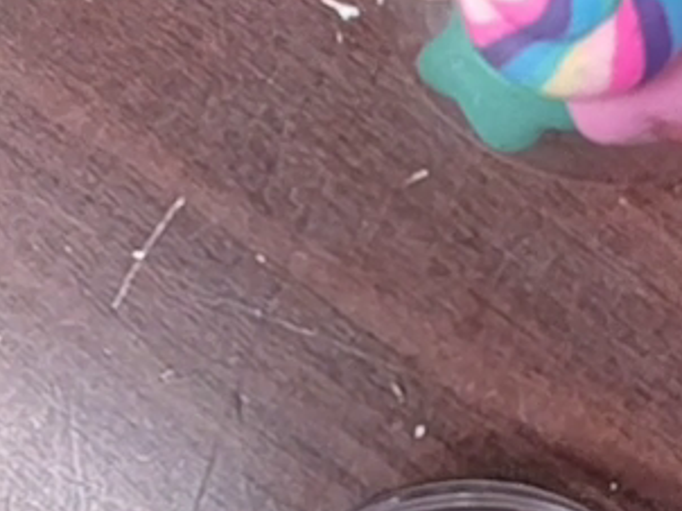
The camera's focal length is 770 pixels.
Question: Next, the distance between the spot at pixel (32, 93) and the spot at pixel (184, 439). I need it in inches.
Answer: That's roughly 2.3 in.

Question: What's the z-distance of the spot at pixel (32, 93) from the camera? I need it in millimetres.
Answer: It's 113 mm away.

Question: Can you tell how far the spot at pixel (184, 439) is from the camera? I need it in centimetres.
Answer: It's about 10.3 cm away.

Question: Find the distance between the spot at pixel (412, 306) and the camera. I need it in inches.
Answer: About 4.0 in.

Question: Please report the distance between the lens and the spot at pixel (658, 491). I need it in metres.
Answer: 0.093 m.

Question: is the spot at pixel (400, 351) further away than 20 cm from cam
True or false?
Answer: false

